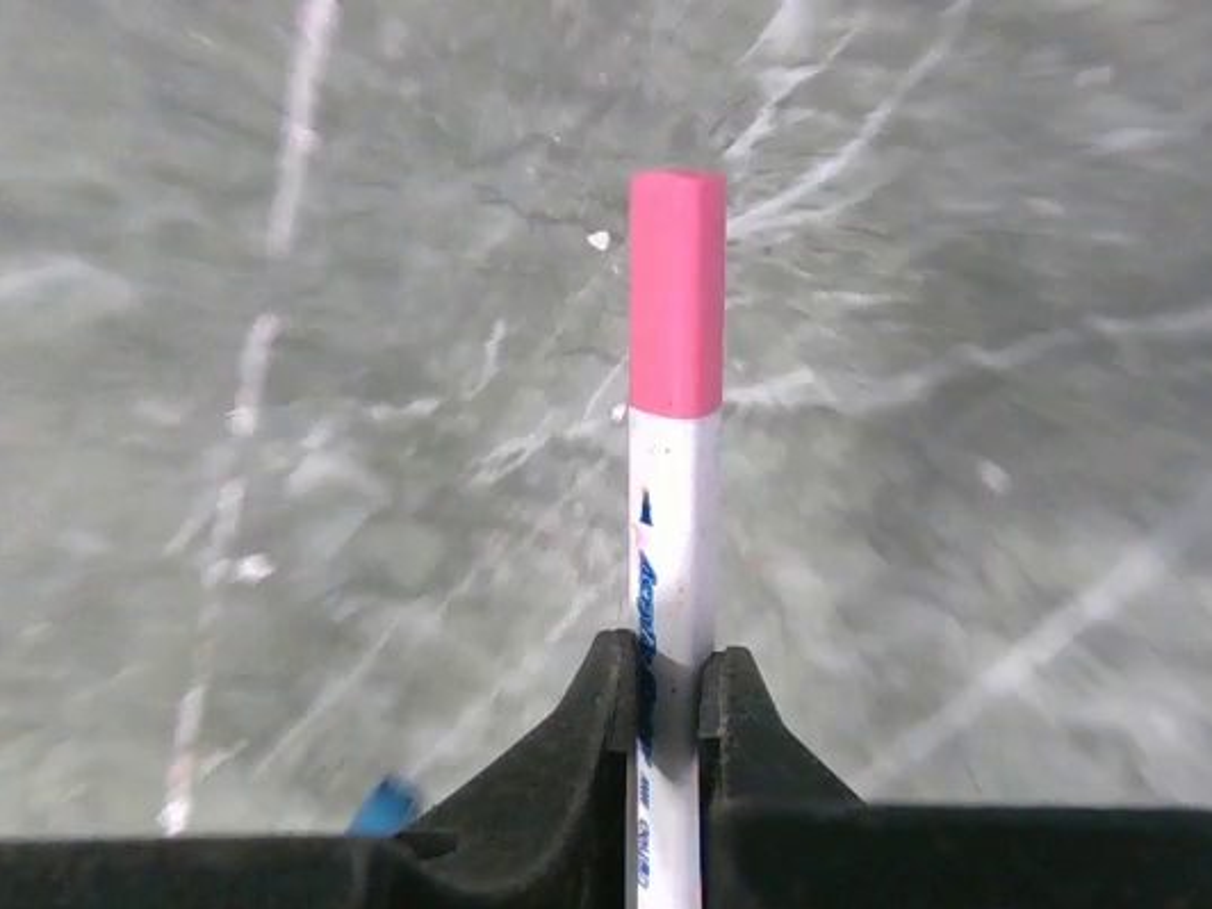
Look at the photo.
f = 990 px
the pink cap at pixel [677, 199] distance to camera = 11.6 centimeters.
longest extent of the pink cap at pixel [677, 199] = 2.9 centimeters.
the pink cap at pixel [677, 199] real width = 1.1 centimeters.
